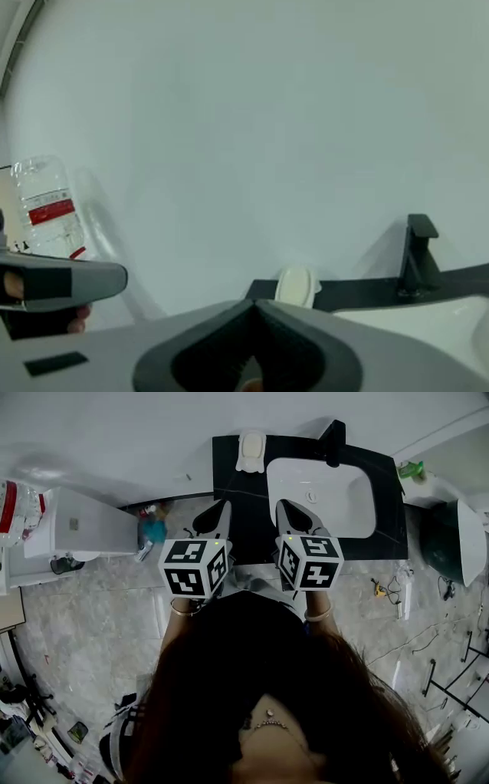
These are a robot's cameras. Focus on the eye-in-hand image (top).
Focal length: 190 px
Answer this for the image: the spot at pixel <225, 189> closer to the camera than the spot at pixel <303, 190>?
No.
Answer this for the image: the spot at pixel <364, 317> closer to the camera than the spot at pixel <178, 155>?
Yes.
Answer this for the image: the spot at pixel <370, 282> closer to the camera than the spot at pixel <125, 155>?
Yes.
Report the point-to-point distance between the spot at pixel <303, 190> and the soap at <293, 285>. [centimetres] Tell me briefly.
~20.5 cm
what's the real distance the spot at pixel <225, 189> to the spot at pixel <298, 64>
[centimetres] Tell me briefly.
Around 32.0 cm.
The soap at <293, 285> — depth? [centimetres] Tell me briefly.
Maybe 37.3 cm.
